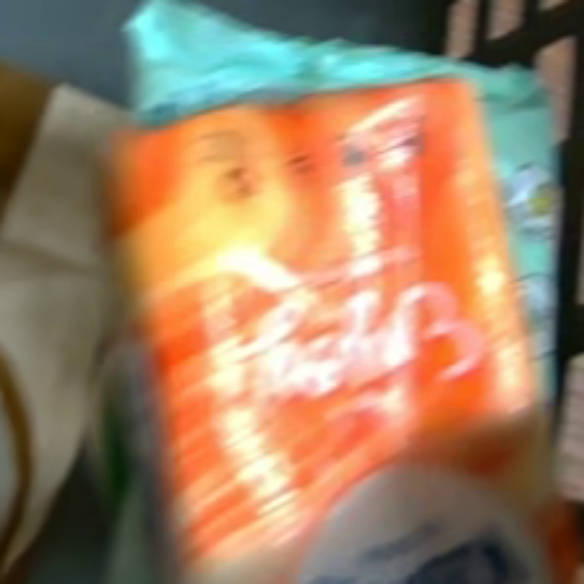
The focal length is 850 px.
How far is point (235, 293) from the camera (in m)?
0.106
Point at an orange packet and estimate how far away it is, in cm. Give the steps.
Position in the image: (371, 517)
Opposite edges: (155, 405), (531, 347)
Apparent size = √((531 − 155)² + (405 − 347)²) = 380 px
True size ≈ 5.0 cm
Distance from the camera = focal length × true size / apparent size = 850 × 5.0 / 380 = 11.2 cm
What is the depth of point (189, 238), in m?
0.106
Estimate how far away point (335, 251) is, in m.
0.109
